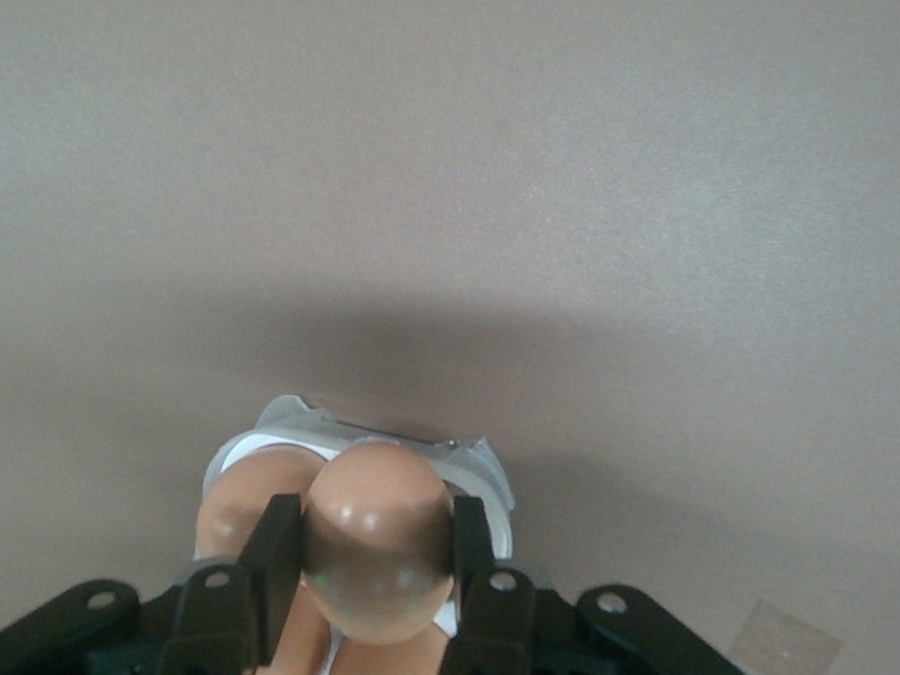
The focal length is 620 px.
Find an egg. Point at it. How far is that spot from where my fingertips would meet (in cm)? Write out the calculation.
Where the fingertips would meet: at (380, 536), depth ~ 16.4 cm
Egg: at (379, 504), depth ~ 14.5 cm
Ahead = object depth - fingertip depth = 14.5 - 16.4 = -1.9 cm
Right of the fingertips ~ 0.1 cm
Down from the fingertips ~ -1.4 cm
Total distance = sqrt(ahead**2 + right**2 + down**2) = sqrt((-1.9)**2 + 0.1**2 + (-1.4)**2) = 2.4 cm
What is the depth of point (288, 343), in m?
0.232
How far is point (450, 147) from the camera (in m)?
0.217
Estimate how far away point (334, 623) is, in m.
0.152
